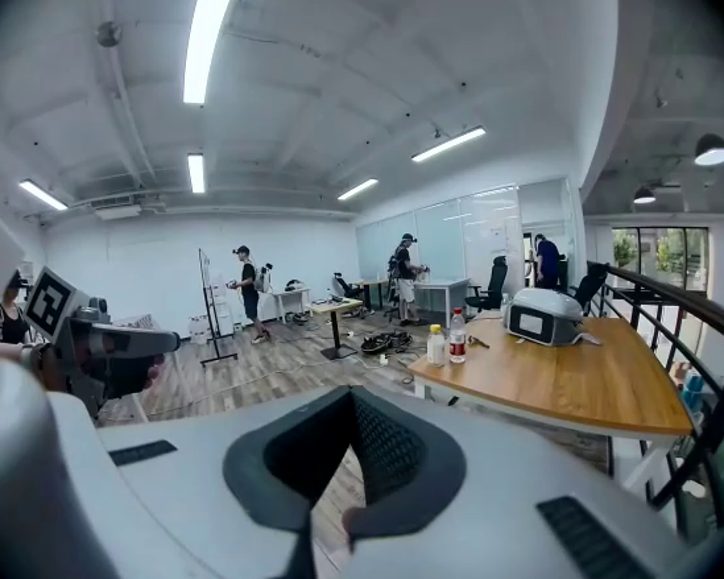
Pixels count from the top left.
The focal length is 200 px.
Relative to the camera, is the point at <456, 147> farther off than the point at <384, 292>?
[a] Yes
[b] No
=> b
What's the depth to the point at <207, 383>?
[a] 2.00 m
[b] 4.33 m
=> a
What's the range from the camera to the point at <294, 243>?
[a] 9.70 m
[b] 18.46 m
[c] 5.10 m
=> c
